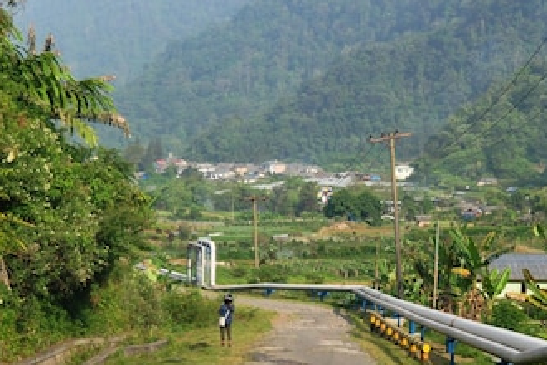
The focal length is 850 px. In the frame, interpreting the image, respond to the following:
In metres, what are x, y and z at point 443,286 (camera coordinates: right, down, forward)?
(7.90, 4.83, 39.03)

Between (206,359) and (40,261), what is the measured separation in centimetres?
538

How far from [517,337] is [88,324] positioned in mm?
13508

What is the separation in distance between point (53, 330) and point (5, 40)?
777 cm

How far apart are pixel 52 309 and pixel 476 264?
1866 centimetres

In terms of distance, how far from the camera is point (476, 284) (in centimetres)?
3956

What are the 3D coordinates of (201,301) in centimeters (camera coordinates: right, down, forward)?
(-322, 536, 3895)

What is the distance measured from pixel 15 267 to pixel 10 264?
134 mm

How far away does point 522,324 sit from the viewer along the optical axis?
114ft

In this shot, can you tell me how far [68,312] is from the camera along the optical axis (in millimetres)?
24559

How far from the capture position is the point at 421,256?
161ft

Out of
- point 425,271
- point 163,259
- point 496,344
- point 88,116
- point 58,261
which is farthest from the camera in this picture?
point 163,259

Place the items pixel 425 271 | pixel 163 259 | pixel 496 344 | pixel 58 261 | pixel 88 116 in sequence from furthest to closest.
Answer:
pixel 163 259 > pixel 425 271 > pixel 88 116 > pixel 58 261 > pixel 496 344

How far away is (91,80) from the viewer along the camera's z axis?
26443mm

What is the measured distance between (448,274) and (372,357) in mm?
13887

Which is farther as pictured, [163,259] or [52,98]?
[163,259]

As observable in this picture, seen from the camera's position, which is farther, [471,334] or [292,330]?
[292,330]

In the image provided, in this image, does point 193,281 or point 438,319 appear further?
point 193,281

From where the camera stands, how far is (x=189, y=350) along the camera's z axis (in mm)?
26178

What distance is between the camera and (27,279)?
69.3 feet

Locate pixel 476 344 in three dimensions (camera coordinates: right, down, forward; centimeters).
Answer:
(457, 365, 1879)

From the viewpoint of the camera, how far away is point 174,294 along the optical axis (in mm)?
38172

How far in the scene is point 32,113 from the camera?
2329cm
